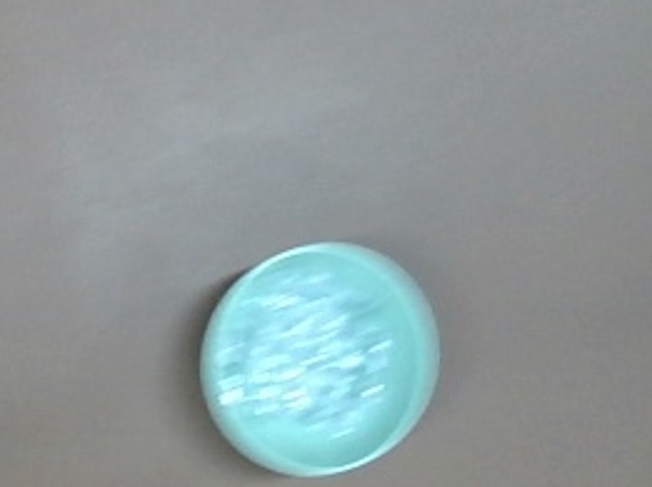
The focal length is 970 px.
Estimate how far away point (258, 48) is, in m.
0.598
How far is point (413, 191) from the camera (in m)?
0.620
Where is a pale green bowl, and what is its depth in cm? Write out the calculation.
Position in the image: (380, 323)
Edge pixels: (205, 397), (433, 322)
Size in pixels = sqrt((433 - 205)^2 + (397 - 322)^2) = 240 px
True size ≈ 14.3 cm
Distance from the camera = focal length * true size / size in pixels = 970 * 14.3 / 240 = 57.8 cm
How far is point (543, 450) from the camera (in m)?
0.646
